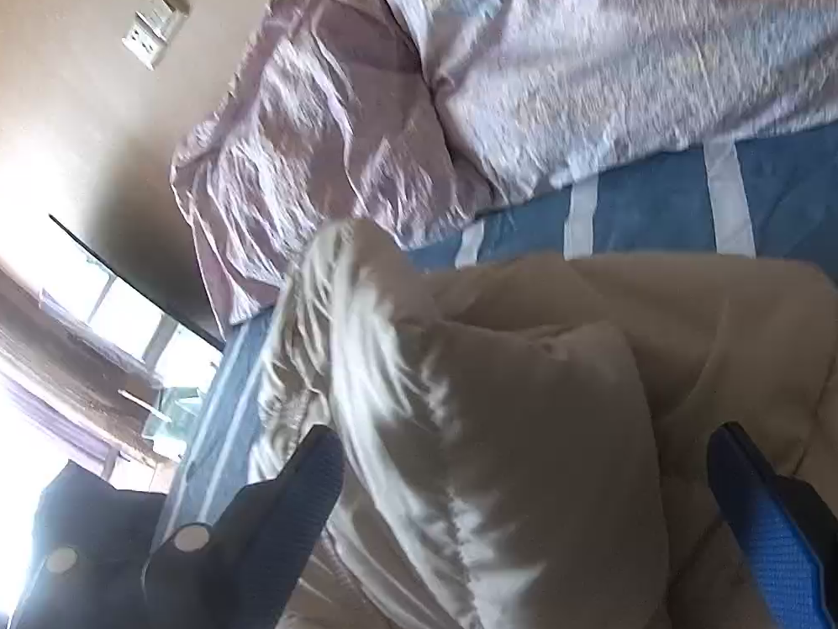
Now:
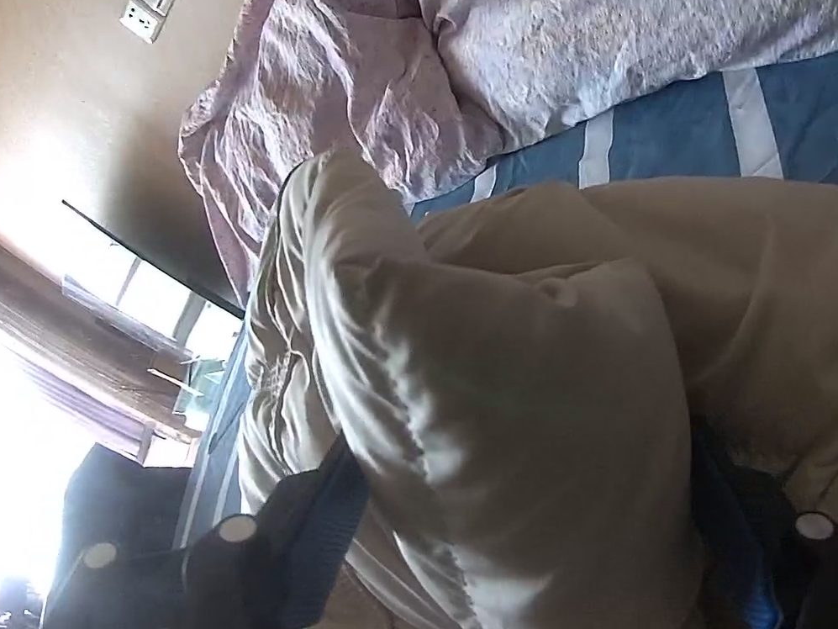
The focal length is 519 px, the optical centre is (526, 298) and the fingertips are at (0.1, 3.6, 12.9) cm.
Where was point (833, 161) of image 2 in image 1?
[801, 234]
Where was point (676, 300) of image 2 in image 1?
[645, 356]
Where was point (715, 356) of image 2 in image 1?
[678, 403]
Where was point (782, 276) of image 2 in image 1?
[735, 338]
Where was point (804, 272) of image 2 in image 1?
[753, 336]
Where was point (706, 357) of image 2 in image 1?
[671, 403]
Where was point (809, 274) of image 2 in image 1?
[757, 337]
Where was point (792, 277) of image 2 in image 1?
[742, 339]
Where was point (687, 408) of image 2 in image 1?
[655, 442]
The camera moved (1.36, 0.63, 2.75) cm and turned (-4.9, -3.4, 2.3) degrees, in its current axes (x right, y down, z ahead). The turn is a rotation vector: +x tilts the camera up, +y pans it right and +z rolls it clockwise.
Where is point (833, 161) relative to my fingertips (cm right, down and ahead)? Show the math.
In image 1: (801, 234)
Lens distortion: too large to triangulate
Depth by eye: about 26.4 cm
Right of the camera: about 18.5 cm
Down from the camera: about -8.2 cm
Offset = (right, down, depth) - fingertips = (18.5, -8.2, 26.4) - (0.1, 3.6, 12.9) = (18.4, -11.8, 13.5) cm
Would closing now pinch that exact spot? no
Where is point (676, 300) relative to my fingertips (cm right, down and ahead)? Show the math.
In image 1: (645, 356)
Lens distortion: too large to triangulate
Depth by eye: about 11.5 cm
Right of the camera = (x - centre x) * depth / focal length = (676 - 526) * 11.5 / 519 = 3.3 cm
Down from the camera = (y - centre y) * depth / focal length = (300 - 298) * 11.5 / 519 = 0.0 cm
Offset = (right, down, depth) - fingertips = (3.3, 0.0, 11.5) - (0.1, 3.6, 12.9) = (3.2, -3.6, -1.4) cm
Would closing now pinch that exact spot? no
